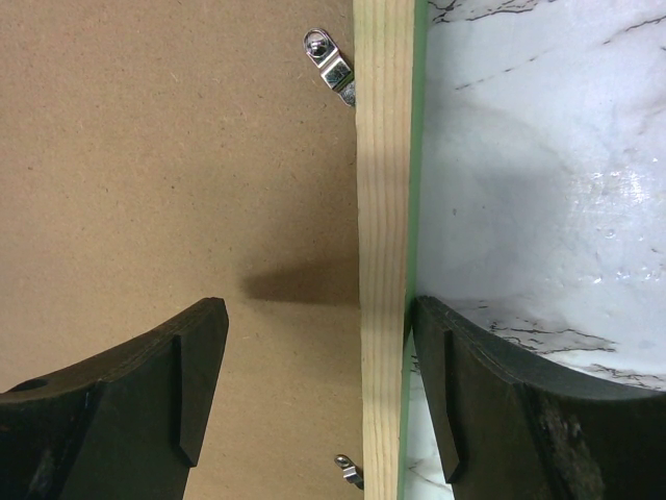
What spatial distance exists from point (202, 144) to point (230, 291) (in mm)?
59

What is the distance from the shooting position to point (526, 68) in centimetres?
10.8

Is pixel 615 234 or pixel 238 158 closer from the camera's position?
pixel 615 234

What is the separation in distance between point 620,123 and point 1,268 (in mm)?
274

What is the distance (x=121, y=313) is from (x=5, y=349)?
0.113 m

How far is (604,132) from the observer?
10.9cm

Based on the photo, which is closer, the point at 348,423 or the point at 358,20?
the point at 358,20

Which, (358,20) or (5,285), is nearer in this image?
(358,20)

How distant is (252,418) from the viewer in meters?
0.197

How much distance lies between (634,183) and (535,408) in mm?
85

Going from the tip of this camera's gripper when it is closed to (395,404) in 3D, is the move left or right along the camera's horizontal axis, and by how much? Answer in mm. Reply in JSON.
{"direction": "right", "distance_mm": 28}

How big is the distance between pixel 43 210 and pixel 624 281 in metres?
0.229

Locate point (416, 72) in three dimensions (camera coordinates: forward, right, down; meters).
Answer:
(0.109, 0.022, -0.048)

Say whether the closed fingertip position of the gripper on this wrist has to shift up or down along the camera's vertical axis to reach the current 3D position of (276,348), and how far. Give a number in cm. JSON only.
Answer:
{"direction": "down", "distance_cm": 2.1}

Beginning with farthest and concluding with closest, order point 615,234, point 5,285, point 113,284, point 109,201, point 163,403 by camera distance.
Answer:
point 5,285, point 113,284, point 109,201, point 615,234, point 163,403

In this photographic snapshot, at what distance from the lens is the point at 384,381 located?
144 millimetres

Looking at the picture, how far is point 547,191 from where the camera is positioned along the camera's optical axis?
0.120 metres

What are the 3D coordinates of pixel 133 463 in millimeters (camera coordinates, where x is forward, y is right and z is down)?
(82, -41, 43)

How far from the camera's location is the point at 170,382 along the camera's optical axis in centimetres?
10.0

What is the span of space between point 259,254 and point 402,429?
88mm

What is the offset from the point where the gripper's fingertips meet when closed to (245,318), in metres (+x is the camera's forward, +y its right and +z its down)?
(0.021, -0.032, 0.008)

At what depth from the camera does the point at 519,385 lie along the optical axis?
0.069 metres

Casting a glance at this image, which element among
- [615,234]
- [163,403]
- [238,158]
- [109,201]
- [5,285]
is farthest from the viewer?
[5,285]

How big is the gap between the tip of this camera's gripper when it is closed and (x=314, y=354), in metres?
0.029

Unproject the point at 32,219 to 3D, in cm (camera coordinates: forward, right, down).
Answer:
(18.6, -14.0, -1.5)

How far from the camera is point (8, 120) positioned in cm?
16.4

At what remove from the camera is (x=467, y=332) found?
0.103m
